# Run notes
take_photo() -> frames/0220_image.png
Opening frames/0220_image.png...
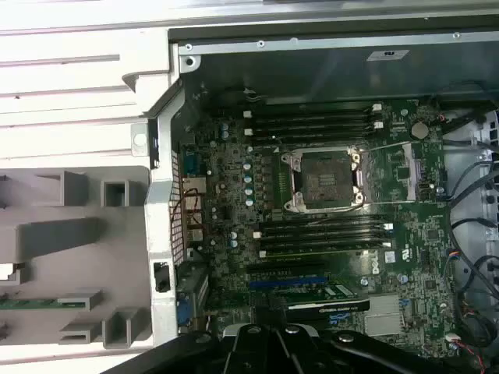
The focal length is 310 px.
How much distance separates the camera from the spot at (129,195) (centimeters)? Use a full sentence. The image puts the spot at (129,195) at a depth of 33.3 centimetres.
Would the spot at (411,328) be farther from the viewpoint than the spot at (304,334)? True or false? True.
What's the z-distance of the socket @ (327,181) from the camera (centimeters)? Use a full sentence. The distance from the camera to the socket @ (327,181) is 35.8 centimetres.
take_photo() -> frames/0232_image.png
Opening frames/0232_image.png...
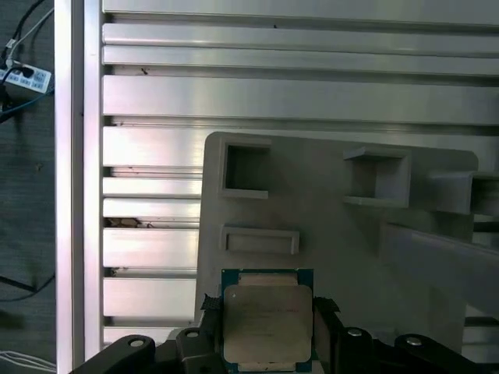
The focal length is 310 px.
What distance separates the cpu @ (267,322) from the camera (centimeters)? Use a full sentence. From the viewpoint of this photo, the cpu @ (267,322) is 14.5 centimetres away.
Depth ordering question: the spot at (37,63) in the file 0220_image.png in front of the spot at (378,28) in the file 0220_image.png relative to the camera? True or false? False.
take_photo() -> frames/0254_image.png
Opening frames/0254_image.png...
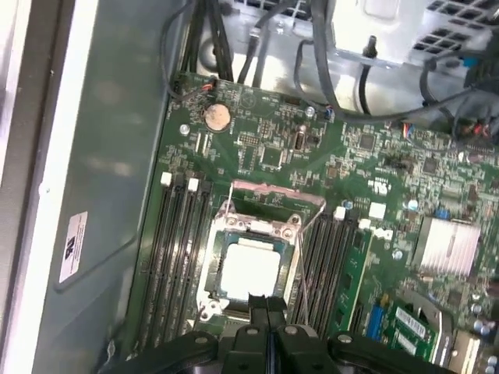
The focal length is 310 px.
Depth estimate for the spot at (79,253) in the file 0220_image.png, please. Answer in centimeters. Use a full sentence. Seen from the camera, the spot at (79,253) in the file 0220_image.png lies at a depth of 36.4 centimetres.
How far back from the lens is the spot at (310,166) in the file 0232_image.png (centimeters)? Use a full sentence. The spot at (310,166) in the file 0232_image.png sits 23.8 centimetres from the camera.
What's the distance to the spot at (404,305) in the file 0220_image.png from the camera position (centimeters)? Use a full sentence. From the look of it, the spot at (404,305) in the file 0220_image.png is 35.6 centimetres from the camera.
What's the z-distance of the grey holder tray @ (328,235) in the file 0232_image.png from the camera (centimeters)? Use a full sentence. In camera coordinates, the grey holder tray @ (328,235) in the file 0232_image.png has a depth of 24.0 centimetres.
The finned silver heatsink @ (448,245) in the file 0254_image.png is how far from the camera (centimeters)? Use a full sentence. In camera coordinates, the finned silver heatsink @ (448,245) in the file 0254_image.png has a depth of 25.6 centimetres.
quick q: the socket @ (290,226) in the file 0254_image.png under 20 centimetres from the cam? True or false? False.
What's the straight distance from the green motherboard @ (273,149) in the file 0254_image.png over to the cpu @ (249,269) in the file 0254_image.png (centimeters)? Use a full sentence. A straight line from the green motherboard @ (273,149) in the file 0254_image.png to the cpu @ (249,269) in the file 0254_image.png would be 9.9 centimetres long.
